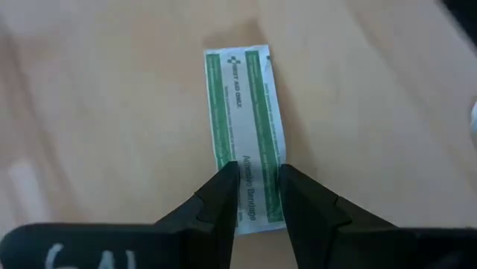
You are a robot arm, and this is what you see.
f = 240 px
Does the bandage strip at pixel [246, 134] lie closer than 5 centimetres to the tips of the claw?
Yep.

